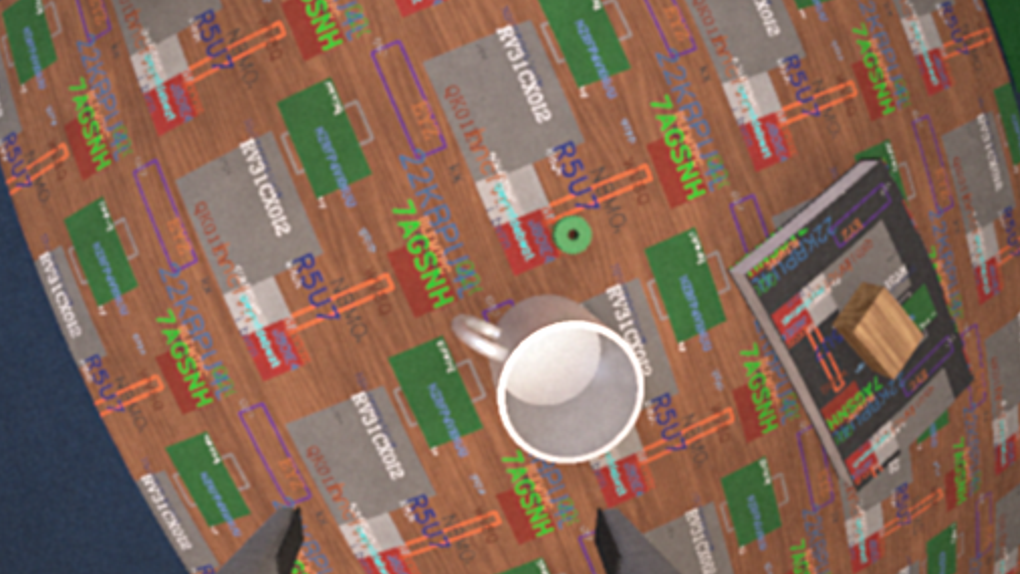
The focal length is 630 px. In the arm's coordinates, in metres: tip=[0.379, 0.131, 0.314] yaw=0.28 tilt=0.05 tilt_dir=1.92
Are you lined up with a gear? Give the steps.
Gear: pixel (579, 234)
Going straight down, the gripper lands at: (451, 311)
Error right in the image ≈ 0.095 m
Error up in the image ≈ 0.061 m
Image right, in the arm's axes = (cos(yaw), sin(yaw)) = (cos(0.28), sin(0.28)) = (0.961, 0.276)
Image up, in the arm's axes = (-sin(yaw), cos(yaw)) = (-0.276, 0.961)
Move = error right × image right + error up × image up = 0.095 × (0.961, 0.276) + 0.061 × (-0.276, 0.961) = (0.074, 0.085) m
New position = tip + move = (0.379, 0.131) + (0.074, 0.085) = (0.453, 0.216) m
Distance to move = √(0.074² + 0.085²) = 0.113 m
Lined up (within 0.02 m)? 0.113 ≥ 0.02, so no
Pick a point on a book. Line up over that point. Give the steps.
Book: pixel (815, 293)
Going straight down, the gripper lands at: (451, 311)
Error right in the image ≈ 0.290 m
Error up in the image ≈ 0.021 m
Image right, in the arm's axes = (cos(yaw), sin(yaw)) = (cos(0.28), sin(0.28)) = (0.961, 0.276)
Image up, in the arm's axes = (-sin(yaw), cos(yaw)) = (-0.276, 0.961)
Move = error right × image right + error up × image up = 0.290 × (0.961, 0.276) + 0.021 × (-0.276, 0.961) = (0.273, 0.100) m
New position = tip + move = (0.379, 0.131) + (0.273, 0.100) = (0.652, 0.231) m
Distance to move = √(0.273² + 0.100²) = 0.291 m
Already lined up (within 0.02 m)? 0.291 ≥ 0.02, so no
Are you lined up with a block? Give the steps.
Block: pixel (877, 329)
Going straight down, the gripper lands at: (451, 311)
Error right in the image ≈ 0.336 m
Error up in the image ≈ -0.004 m
Image right, in the arm's axes = (cos(yaw), sin(yaw)) = (cos(0.28), sin(0.28)) = (0.961, 0.276)
Image up, in the arm's axes = (-sin(yaw), cos(yaw)) = (-0.276, 0.961)
Move = error right × image right + error up × image up = 0.336 × (0.961, 0.276) + (-0.004) × (-0.276, 0.961) = (0.324, 0.089) m
New position = tip + move = (0.379, 0.131) + (0.324, 0.089) = (0.703, 0.220) m
Distance to move = √(0.324² + 0.089²) = 0.336 m
Lined up (within 0.02 m)? 0.336 ≥ 0.02, so no
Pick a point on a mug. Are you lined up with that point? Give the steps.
Mug: pixel (559, 377)
Going straight down, the gripper lands at: (451, 311)
Error right in the image ≈ 0.085 m
Error up in the image ≈ -0.052 m
Image right, in the arm's axes = (cos(yaw), sin(yaw)) = (cos(0.28), sin(0.28)) = (0.961, 0.276)
Image up, in the arm's axes = (-sin(yaw), cos(yaw)) = (-0.276, 0.961)
Move = error right × image right + error up × image up = 0.085 × (0.961, 0.276) + (-0.052) × (-0.276, 0.961) = (0.096, -0.027) m
New position = tip + move = (0.379, 0.131) + (0.096, -0.027) = (0.475, 0.104) m
Distance to move = √(0.096² + (-0.027)²) = 0.100 m
Lined up (within 0.02 m)? 0.100 ≥ 0.02, so no
